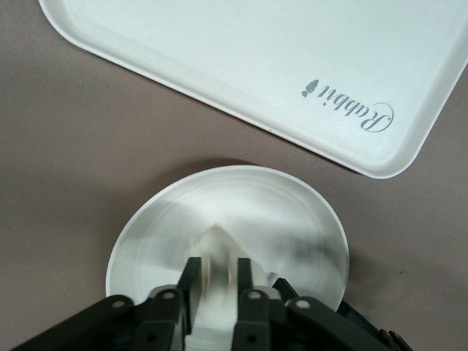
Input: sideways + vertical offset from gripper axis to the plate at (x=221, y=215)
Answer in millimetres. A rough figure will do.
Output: left: 1 / up: 27
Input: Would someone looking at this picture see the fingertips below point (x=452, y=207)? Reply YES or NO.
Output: YES.
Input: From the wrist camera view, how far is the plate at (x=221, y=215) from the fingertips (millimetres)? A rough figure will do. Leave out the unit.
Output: 73
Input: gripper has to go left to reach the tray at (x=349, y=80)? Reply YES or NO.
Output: NO.
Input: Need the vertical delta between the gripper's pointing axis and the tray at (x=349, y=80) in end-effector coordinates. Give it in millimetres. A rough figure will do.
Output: up: 135
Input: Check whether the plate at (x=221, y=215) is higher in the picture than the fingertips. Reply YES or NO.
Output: YES.
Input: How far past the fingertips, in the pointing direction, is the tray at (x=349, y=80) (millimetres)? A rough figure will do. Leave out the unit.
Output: 73
